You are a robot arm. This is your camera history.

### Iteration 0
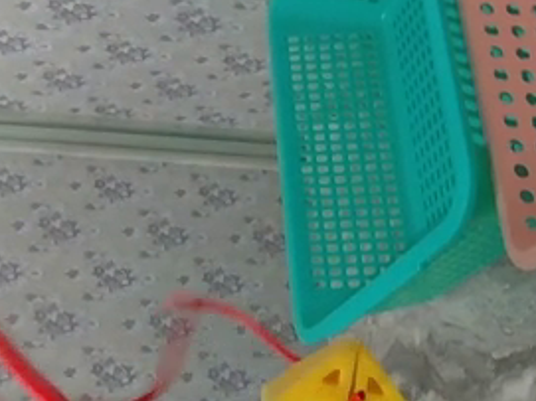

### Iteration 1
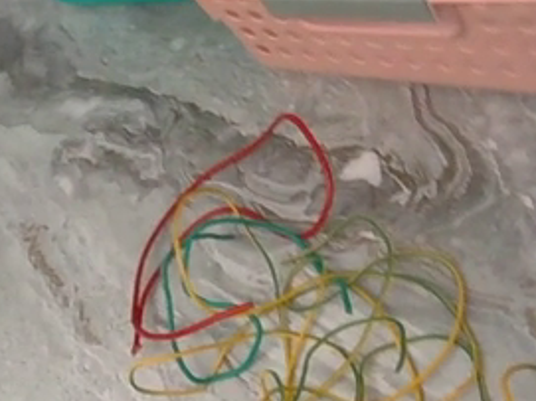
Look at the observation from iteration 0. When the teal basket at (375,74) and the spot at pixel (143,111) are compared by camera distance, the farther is the spot at pixel (143,111).
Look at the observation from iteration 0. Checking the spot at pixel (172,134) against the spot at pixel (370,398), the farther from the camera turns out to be the spot at pixel (172,134).
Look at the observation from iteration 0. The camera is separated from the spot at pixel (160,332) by 858 millimetres.
